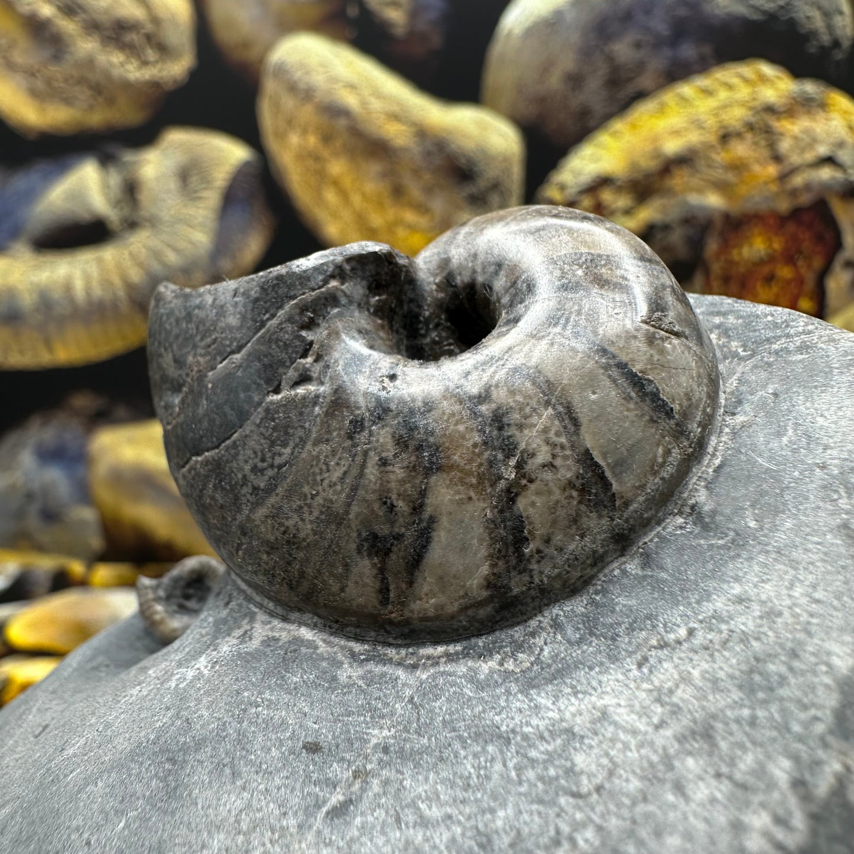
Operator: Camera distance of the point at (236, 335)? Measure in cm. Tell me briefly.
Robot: From the viewpoint of this photo, the point at (236, 335) is 6.7 centimetres away.
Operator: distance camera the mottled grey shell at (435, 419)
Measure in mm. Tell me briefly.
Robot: The distance between the lens and the mottled grey shell at (435, 419) is 62 millimetres.
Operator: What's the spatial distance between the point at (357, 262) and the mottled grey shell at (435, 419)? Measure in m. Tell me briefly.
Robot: Between the point at (357, 262) and the mottled grey shell at (435, 419), the distance is 0.015 metres.
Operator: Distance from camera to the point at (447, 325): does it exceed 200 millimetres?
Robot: No.
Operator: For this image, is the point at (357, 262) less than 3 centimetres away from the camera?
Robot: No.
